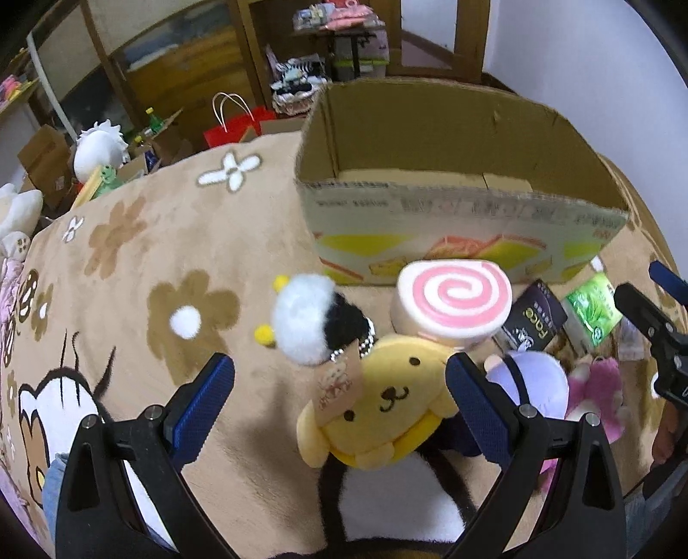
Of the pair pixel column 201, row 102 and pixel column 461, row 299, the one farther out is pixel column 201, row 102.
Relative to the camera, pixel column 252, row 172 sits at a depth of 30.3 cm.
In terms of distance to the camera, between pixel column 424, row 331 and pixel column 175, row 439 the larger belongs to pixel column 424, row 331.
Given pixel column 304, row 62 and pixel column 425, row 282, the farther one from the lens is pixel column 304, row 62.
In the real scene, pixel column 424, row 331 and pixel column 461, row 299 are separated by 3.0 cm, point to point.
